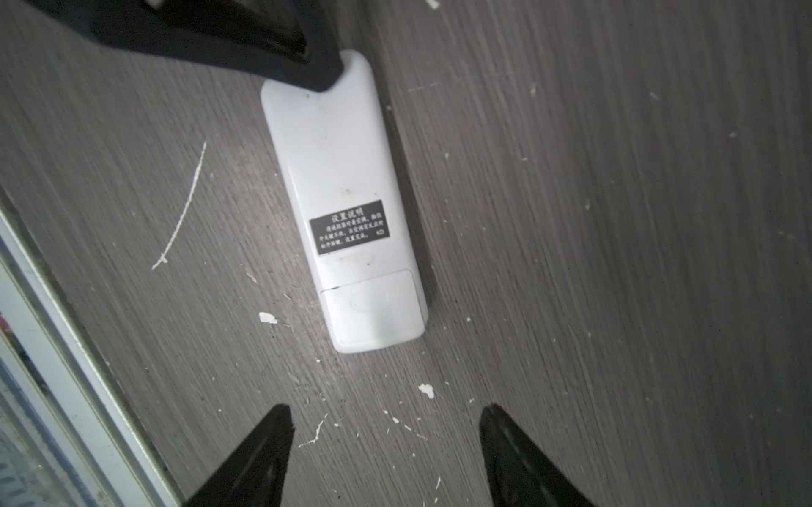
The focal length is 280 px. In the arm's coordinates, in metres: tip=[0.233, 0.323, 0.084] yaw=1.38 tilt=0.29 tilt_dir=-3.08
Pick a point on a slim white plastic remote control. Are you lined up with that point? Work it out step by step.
Slim white plastic remote control: pixel (347, 210)
Going straight down, the gripper lands at: (393, 340)
Gap right in the picture ≈ -0.023 m
Gap up in the picture ≈ 0.062 m
Picture right, in the arm's axes = (cos(yaw), sin(yaw)) = (cos(1.38), sin(1.38)) = (0.190, 0.982)
Picture up, in the arm's axes = (-sin(yaw), cos(yaw)) = (-0.982, 0.190)
Move = gap right · picture right + gap up · picture up = -0.023 · (0.190, 0.982) + 0.062 · (-0.982, 0.190) = (-0.065, -0.011) m
New position = tip + move = (0.233, 0.323) + (-0.065, -0.011) = (0.168, 0.312) m
Distance to move = √((-0.065)² + (-0.011)²) = 0.066 m
Lined up (within 0.02 m)? 0.066 ≥ 0.02, so no
